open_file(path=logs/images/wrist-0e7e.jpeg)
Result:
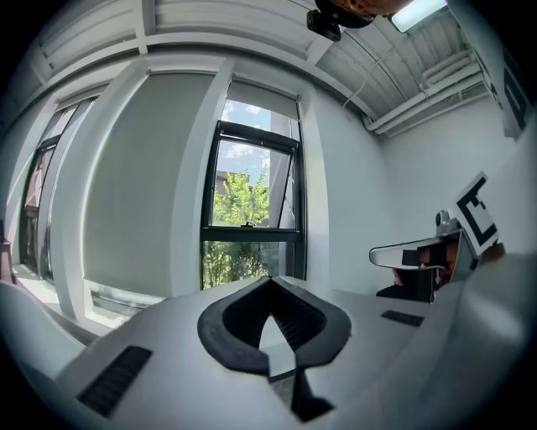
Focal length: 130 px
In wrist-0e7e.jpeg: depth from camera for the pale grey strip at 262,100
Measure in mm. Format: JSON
{"estimate_mm": 953}

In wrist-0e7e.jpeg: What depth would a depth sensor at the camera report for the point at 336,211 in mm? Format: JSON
{"estimate_mm": 839}

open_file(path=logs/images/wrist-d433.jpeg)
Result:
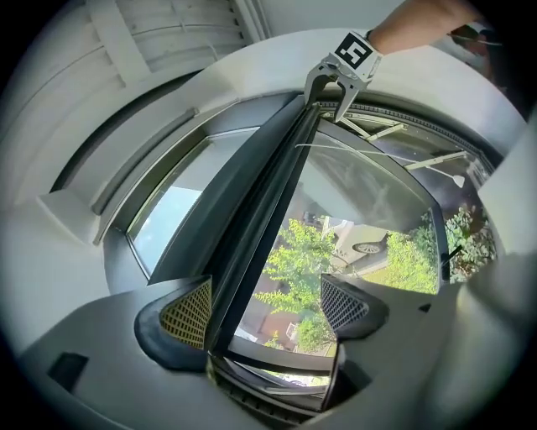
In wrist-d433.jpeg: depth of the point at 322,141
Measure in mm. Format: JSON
{"estimate_mm": 417}

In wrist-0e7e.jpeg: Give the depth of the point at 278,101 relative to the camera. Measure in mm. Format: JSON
{"estimate_mm": 1021}

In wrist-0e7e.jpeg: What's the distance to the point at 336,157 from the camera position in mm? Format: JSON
{"estimate_mm": 920}

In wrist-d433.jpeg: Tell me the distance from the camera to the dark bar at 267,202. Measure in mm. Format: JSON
{"estimate_mm": 172}

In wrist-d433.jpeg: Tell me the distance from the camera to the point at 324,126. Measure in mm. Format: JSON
{"estimate_mm": 389}

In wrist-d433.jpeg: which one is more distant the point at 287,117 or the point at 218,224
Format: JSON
{"estimate": "point at 287,117"}

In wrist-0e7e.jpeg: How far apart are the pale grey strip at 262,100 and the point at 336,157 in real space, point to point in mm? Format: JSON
{"estimate_mm": 866}

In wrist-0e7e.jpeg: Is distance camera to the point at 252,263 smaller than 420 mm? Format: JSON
{"estimate": false}

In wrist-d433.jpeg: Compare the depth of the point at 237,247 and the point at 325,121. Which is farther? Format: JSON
{"estimate": "point at 325,121"}

